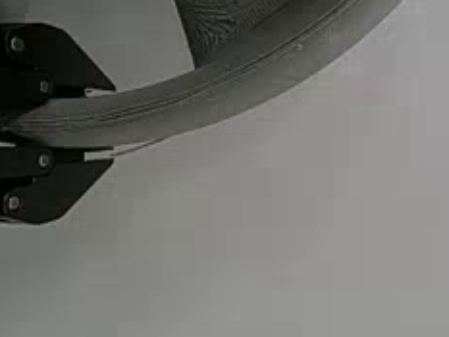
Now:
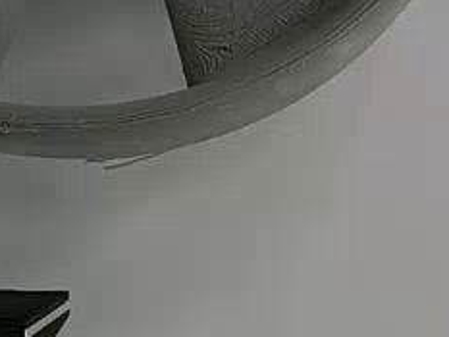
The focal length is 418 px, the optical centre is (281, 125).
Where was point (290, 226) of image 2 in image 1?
[319, 158]
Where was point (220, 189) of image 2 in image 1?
[242, 124]
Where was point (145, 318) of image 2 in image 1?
[174, 261]
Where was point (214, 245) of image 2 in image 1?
[240, 183]
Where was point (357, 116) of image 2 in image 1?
[387, 34]
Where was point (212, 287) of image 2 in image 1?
[242, 227]
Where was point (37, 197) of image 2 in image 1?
hidden
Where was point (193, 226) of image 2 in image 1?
[217, 164]
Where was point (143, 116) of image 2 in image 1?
moved
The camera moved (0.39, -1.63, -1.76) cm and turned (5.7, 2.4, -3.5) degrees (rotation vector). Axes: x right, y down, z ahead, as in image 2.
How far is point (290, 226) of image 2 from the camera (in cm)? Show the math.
Match in image 1: (319, 158)
Lens distortion: small
With the camera's turn undone = (319, 158) rotated by (-5.7, -2.4, 3.5) degrees = (298, 202)
Parallax in y = 202 - 226 = -24 px
Pixels from centre = 202 - 125 = 77 px
Depth = (focal length × move down - pixels from centre × move ahead) / parallax = (418 × (-1.63) - 77 × (-1.76)) / (-24) = (-681.34 - (-135.52)) / (-24) = -545.82 / (-24) = 22.7 cm
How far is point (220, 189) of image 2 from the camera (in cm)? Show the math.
Match in image 1: (242, 124)
Lens distortion: small
With the camera's turn undone = (242, 124) rotated by (-5.7, -2.4, 3.5) degrees = (223, 163)
Parallax in y = 163 - 189 = -26 px
Pixels from centre = 163 - 125 = 38 px
Depth = (focal length × move down - pixels from centre × move ahead) / parallax = (418 × (-1.63) - 38 × (-1.76)) / (-26) = (-681.34 - (-66.88)) / (-26) = -614.46 / (-26) = 23.6 cm
